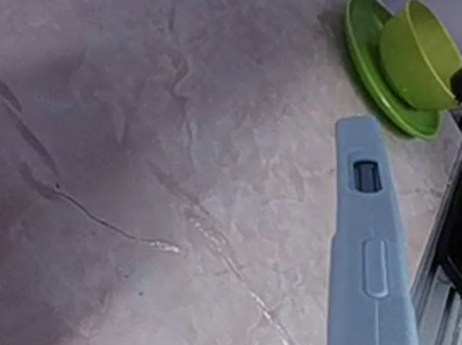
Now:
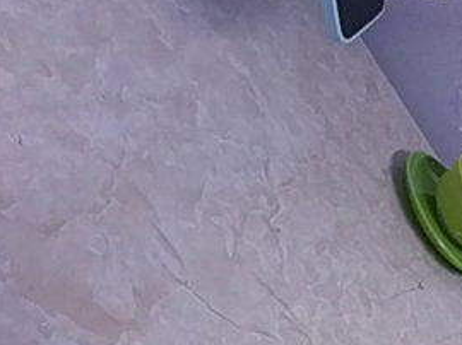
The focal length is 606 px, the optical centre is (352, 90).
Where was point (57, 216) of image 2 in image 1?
out of view
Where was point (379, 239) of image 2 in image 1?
[313, 101]
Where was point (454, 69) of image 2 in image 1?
out of view
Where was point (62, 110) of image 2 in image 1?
out of view
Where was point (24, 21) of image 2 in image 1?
out of view
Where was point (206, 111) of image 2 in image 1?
out of view
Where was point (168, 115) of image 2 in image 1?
out of view
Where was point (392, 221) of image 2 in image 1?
[329, 77]
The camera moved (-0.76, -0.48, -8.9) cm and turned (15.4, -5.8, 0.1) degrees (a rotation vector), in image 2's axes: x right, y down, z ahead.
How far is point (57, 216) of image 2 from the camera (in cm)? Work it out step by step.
Match in image 1: out of view, so can't triangulate
Depth by eye: about 26.0 cm
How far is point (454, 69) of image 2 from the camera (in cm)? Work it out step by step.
Match in image 1: out of view, so can't triangulate
Depth by eye: about 81.9 cm
